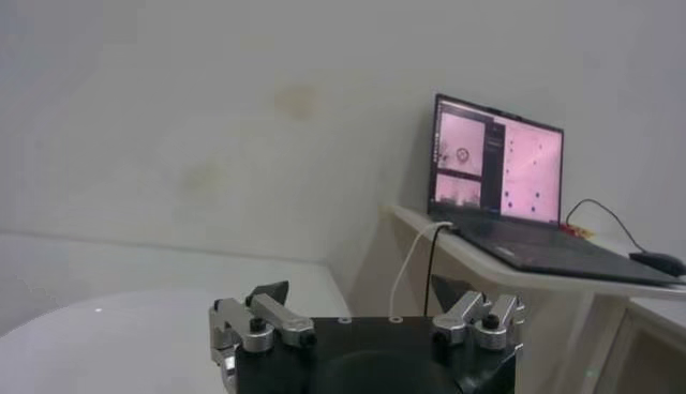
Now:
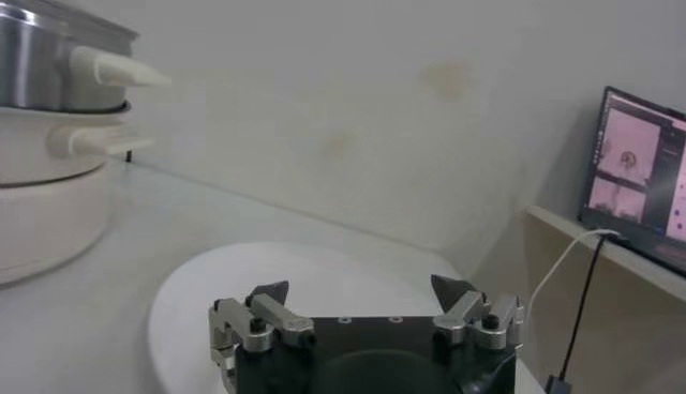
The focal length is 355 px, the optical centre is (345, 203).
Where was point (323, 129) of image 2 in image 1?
[178, 164]
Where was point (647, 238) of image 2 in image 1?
[479, 223]
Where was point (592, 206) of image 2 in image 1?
[438, 199]
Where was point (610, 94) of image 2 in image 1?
[440, 100]
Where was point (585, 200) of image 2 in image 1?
[431, 195]
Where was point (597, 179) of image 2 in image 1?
[439, 175]
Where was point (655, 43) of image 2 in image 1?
[468, 54]
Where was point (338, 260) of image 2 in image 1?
[192, 298]
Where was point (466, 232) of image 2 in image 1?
[341, 240]
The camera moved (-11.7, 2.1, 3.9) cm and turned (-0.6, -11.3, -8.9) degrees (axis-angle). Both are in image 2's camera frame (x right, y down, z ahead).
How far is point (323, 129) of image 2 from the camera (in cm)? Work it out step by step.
Same point in image 1: (178, 164)
Lens distortion: small
With the camera's turn undone = (178, 164) rotated by (0.6, 11.3, 8.9) degrees = (264, 144)
Shift in x = 264 - 323 = -59 px
Pixels from centre = 264 - 345 = -81 px
Depth = (focal length * move right - pixels from centre * move ahead) / shift = (355 * (-11.7) - (-81) * 3.9) / (-59) = (-4153.5 - (-315.9)) / (-59) = -3837.6 / (-59) = 65.0 cm
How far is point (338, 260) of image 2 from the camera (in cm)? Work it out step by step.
Same point in image 1: (192, 298)
Lens distortion: small
With the camera's turn undone = (192, 298) rotated by (0.6, 11.3, 8.9) degrees = (258, 270)
Shift in x = 258 - 338 = -80 px
Pixels from centre = 258 - 345 = -87 px
Depth = (focal length * move right - pixels from centre * move ahead) / shift = (355 * (-11.7) - (-87) * 3.9) / (-80) = (-4153.5 - (-339.3)) / (-80) = -3814.2 / (-80) = 47.7 cm
